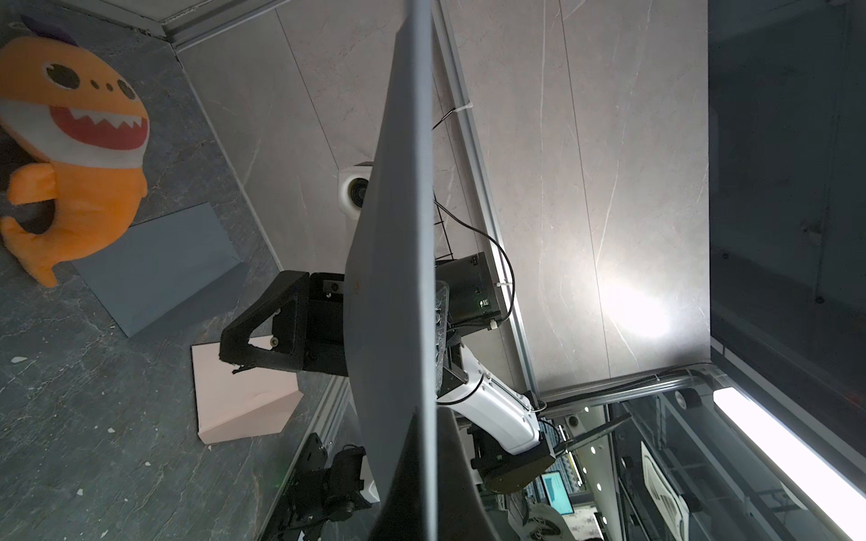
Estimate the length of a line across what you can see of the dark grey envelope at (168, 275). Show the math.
Real span ≈ 20.6 cm
Opposite edges: (108, 311), (229, 239)
Span in pixels = √((229 − 108)² + (311 − 239)²) = 141 px
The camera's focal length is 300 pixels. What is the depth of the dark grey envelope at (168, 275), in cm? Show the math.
Distance = focal length × real span ÷ span in pixels = 300 × 20.6 ÷ 141 = 43.8 cm
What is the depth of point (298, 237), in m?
0.73
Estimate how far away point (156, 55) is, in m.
0.50
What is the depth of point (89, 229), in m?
0.32
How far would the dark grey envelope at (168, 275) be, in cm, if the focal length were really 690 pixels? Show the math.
Distance = focal length × real span ÷ span in pixels = 690 × 20.6 ÷ 141 = 100.8 cm
